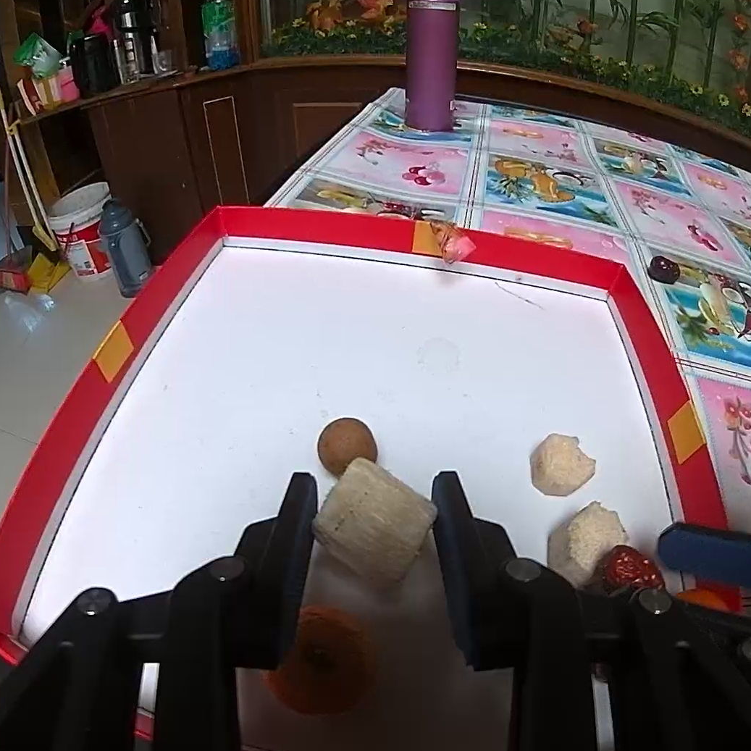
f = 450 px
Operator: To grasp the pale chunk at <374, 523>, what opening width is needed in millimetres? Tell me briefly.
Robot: Width-wise, the pale chunk at <374, 523> comes in at 27mm.
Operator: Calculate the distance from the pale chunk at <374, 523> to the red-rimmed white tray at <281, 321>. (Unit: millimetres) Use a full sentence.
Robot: In the real scene, the pale chunk at <374, 523> and the red-rimmed white tray at <281, 321> are separated by 142mm, point to point.
